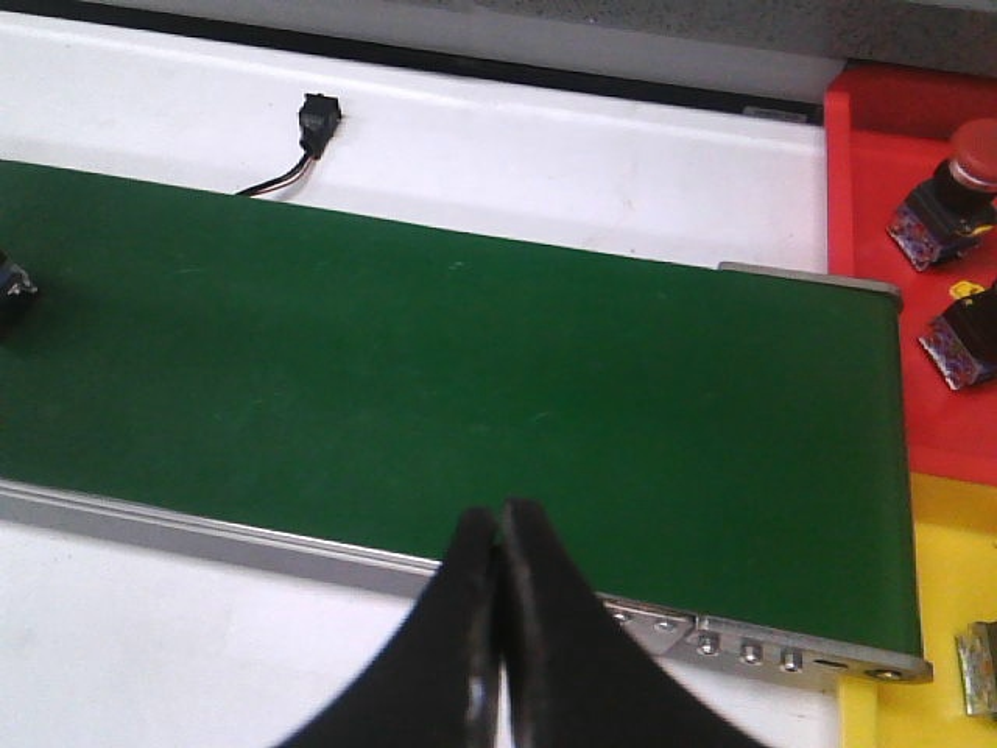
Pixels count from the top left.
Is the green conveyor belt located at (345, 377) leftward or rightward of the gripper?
For the green conveyor belt located at (345, 377), it's left.

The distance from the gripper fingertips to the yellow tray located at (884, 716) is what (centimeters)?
The yellow tray located at (884, 716) is 27.2 cm away.

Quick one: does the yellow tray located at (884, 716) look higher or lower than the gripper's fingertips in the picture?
The yellow tray located at (884, 716) is lower in the picture.

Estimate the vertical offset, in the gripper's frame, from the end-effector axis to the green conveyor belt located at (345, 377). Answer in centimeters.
The TCP, moving up or down in the end effector's frame to center on the green conveyor belt located at (345, 377), needs to go 4.6 cm down.

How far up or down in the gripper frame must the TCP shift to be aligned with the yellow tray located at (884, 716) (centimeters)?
The TCP, moving up or down in gripper coordinates to center on the yellow tray located at (884, 716), needs to go 17.3 cm down.

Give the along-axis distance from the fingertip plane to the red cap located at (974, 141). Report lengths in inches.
Around 10.9 in to go.

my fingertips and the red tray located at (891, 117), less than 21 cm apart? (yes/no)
no

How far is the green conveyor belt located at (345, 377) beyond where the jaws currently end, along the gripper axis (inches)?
Close to 7.4 in.

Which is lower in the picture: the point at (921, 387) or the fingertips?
The fingertips are lower in the picture.

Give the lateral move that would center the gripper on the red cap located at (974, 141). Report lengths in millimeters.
Close to 219 mm to the right.

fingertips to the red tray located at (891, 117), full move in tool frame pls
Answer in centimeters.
The TCP reaches the red tray located at (891, 117) after a tool-frame translation of 22.7 cm to the right, 4.3 cm up and 37.7 cm forward.

